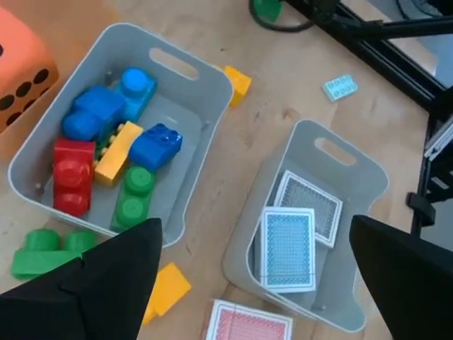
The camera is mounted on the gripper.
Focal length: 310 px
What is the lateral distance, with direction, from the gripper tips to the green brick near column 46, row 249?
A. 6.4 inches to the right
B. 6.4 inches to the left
B
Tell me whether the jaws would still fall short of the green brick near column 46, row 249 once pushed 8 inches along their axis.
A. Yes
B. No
B
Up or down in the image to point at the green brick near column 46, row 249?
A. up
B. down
B
